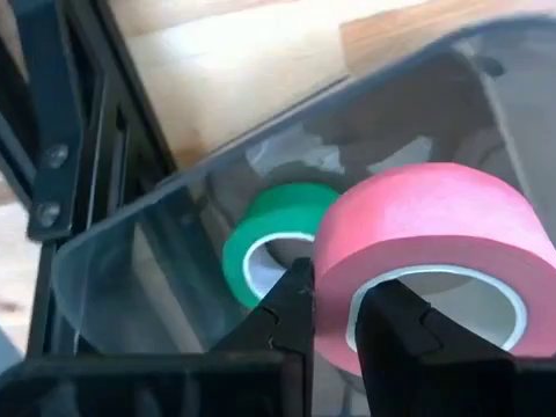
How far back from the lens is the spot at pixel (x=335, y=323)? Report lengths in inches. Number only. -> 3.6
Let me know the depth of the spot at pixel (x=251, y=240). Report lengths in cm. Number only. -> 15.4
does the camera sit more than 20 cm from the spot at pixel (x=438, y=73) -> no
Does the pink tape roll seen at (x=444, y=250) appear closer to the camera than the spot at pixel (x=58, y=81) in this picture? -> yes
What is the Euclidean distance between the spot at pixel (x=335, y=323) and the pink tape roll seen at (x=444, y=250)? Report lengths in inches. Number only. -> 1.2
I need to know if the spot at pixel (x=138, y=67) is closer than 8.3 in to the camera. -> yes
